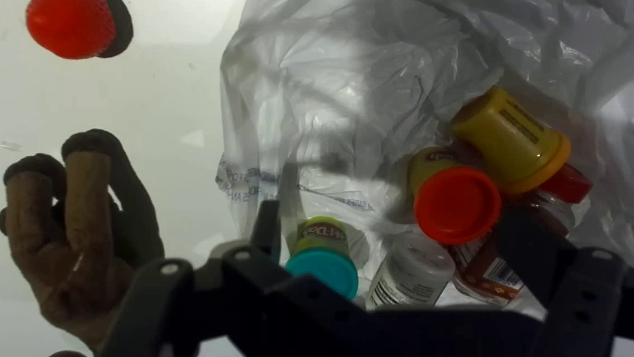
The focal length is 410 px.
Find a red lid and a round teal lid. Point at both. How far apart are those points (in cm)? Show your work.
Red lid: pixel (457, 203), depth ≈ 24.5 cm
Round teal lid: pixel (318, 263), depth ≈ 26.8 cm
Offset across the image ≈ 9.3 cm
Depth offset = 26.8 - 24.5 = 2.3 cm
Total distance = √(offset across the image² + depth offset²) = √(9.3² + 2.3²) = 9.6 cm
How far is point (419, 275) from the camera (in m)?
0.278
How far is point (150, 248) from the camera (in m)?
0.331
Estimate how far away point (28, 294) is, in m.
0.365
